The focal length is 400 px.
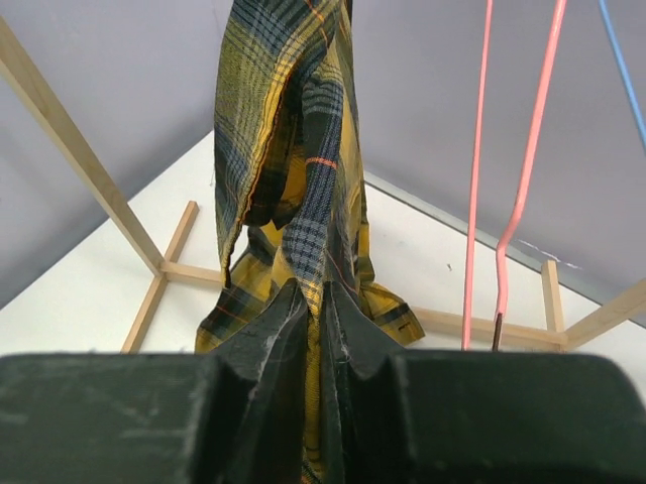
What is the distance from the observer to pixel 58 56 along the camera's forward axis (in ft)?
1.719

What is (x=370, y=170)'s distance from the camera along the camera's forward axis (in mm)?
760

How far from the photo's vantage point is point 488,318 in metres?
0.596

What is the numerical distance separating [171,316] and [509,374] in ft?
2.030

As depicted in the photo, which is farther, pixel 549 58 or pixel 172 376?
pixel 549 58

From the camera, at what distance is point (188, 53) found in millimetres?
703

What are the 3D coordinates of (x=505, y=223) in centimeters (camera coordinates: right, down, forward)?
(30.9, -2.6, 66.0)

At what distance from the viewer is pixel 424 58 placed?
0.530 metres

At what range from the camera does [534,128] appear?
19.94 inches

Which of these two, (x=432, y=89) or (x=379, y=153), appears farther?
(x=379, y=153)

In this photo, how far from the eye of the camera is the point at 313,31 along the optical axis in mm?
147

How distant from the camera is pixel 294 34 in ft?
0.481

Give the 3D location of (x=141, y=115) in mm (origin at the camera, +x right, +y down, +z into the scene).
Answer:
(-311, -216, 686)

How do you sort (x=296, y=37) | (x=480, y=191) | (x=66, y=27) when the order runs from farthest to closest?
(x=480, y=191) > (x=66, y=27) > (x=296, y=37)

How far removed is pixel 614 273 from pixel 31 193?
89.8 centimetres

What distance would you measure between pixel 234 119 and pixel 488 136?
0.486 m

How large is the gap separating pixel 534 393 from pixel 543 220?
66.9 centimetres
